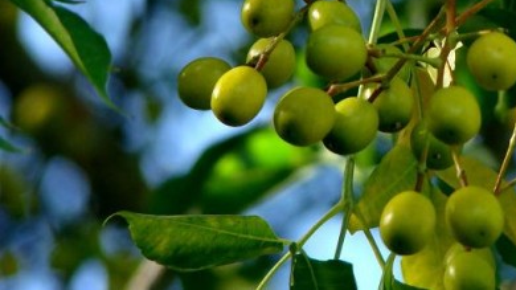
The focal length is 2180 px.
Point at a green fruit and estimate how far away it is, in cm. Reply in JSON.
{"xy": [408, 223], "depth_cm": 52.3}
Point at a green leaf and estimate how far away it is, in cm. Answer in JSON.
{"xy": [201, 239], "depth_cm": 55.5}
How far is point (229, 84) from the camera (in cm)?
52.7
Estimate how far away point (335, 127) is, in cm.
52.3
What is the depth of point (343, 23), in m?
0.532
